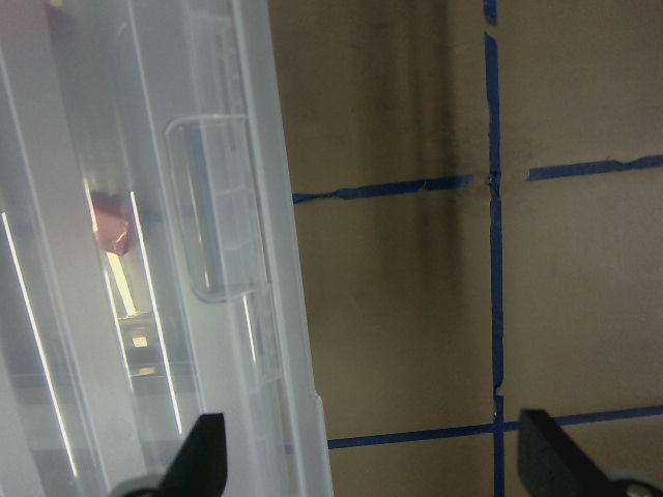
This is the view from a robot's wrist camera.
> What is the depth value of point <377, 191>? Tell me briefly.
Looks like 40.3 centimeters.
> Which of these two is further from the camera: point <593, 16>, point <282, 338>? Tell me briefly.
Point <593, 16>.
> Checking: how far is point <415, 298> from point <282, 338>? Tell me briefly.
22.0 centimeters
